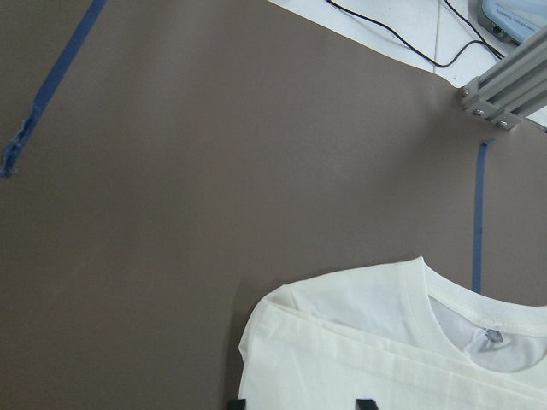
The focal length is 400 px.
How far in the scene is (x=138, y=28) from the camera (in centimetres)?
34.1

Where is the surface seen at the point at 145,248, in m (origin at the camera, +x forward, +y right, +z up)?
(0.289, -0.093, -0.030)

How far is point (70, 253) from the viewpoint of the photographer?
271 mm

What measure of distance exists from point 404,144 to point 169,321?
0.28 metres

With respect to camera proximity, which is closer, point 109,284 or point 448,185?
point 109,284

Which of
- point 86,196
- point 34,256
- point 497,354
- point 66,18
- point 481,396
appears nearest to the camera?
point 34,256

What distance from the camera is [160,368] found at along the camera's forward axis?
0.27 meters

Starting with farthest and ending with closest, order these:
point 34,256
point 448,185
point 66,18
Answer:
point 448,185
point 66,18
point 34,256

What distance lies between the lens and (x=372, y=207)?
1.213 feet

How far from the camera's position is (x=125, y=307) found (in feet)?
0.89

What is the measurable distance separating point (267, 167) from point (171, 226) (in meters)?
0.10

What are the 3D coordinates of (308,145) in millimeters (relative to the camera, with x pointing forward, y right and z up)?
(366, 31, 57)

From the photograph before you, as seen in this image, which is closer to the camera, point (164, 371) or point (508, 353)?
point (164, 371)

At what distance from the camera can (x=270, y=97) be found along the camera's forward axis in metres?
0.37

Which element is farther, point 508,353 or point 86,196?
point 508,353

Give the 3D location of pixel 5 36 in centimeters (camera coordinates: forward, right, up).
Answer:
(30.0, -20.4, 13.0)

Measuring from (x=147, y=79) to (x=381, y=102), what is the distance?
0.23 meters

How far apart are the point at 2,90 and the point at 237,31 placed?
203mm

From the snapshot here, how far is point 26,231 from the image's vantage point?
0.871 feet

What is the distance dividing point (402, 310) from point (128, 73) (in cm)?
30.6

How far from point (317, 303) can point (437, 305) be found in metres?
0.12

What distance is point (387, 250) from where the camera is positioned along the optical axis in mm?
360

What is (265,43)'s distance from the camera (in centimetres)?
38.4
